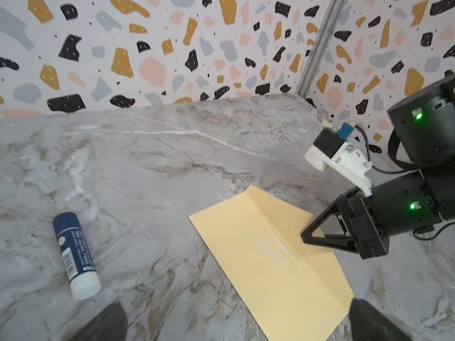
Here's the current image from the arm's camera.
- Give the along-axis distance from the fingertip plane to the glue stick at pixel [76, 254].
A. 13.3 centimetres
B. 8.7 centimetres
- A
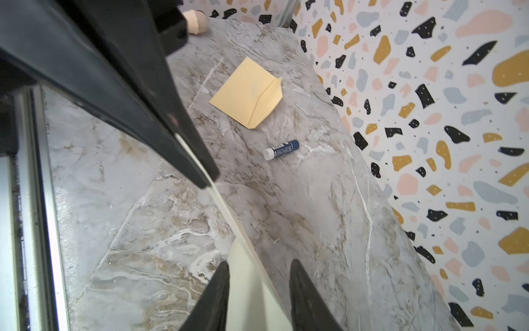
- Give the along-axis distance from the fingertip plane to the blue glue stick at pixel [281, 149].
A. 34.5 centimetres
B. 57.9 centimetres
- A
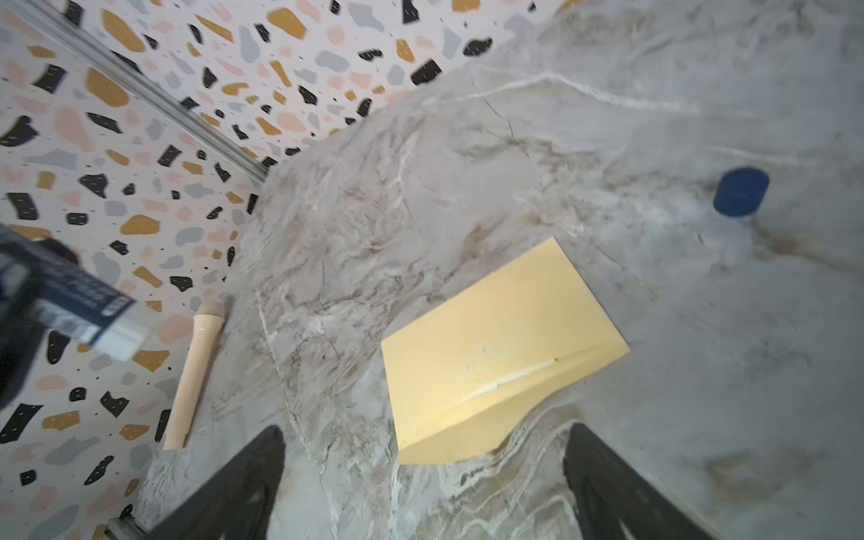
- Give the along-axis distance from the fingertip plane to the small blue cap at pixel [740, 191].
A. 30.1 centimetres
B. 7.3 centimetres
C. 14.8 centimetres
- C
